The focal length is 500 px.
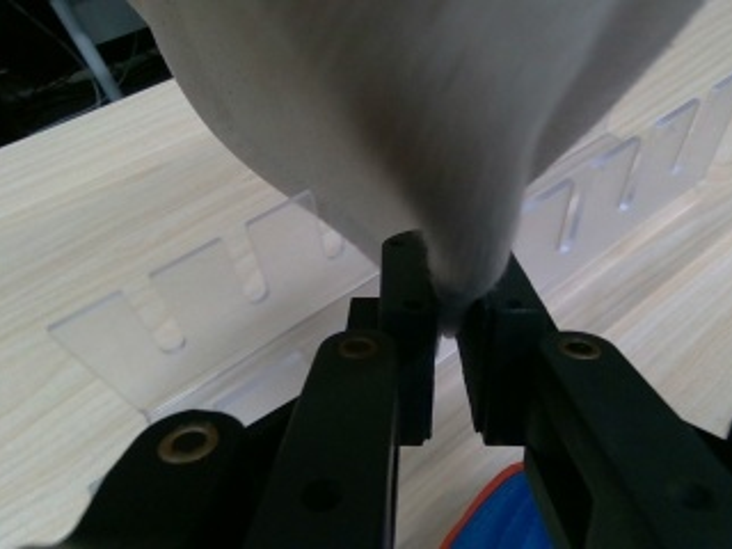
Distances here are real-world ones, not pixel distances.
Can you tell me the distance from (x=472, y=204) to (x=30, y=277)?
0.959ft

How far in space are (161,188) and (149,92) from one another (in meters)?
0.13

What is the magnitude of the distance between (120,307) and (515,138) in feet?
0.50

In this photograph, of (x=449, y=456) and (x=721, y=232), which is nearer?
(x=449, y=456)

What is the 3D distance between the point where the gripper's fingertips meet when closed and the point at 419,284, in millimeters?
20

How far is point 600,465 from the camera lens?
2.13 inches

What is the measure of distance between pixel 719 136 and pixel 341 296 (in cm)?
20.7

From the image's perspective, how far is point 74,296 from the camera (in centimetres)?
27.7

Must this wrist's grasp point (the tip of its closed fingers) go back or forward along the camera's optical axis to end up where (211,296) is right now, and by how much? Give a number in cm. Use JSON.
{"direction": "forward", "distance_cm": 9.1}

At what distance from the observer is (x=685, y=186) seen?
24.9 centimetres

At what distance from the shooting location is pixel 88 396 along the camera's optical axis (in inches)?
9.30

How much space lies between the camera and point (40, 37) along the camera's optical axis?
137.9cm

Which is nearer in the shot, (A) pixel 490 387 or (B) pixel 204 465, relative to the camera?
(B) pixel 204 465

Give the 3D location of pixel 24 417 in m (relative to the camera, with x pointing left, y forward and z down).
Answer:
(0.152, 0.235, 0.064)

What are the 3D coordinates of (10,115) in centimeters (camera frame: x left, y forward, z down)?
(94.4, 140.6, -42.5)

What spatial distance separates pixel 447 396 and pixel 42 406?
183mm

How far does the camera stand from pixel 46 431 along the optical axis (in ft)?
0.75

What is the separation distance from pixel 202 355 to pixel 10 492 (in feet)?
0.30

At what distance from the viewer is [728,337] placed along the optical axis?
201 mm

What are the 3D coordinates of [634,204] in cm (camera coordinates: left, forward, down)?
(-12.7, 22.4, -3.3)

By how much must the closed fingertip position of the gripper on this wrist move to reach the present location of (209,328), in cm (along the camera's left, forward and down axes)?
(8.4, 10.1, 2.0)

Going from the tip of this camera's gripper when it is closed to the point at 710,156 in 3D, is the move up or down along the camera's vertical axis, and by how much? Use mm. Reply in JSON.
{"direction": "up", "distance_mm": 64}

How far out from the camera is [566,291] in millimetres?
229

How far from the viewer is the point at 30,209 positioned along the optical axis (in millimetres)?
333

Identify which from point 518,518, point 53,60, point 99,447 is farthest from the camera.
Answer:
point 53,60

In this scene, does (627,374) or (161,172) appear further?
(161,172)

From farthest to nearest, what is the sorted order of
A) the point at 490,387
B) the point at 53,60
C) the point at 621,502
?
the point at 53,60, the point at 490,387, the point at 621,502
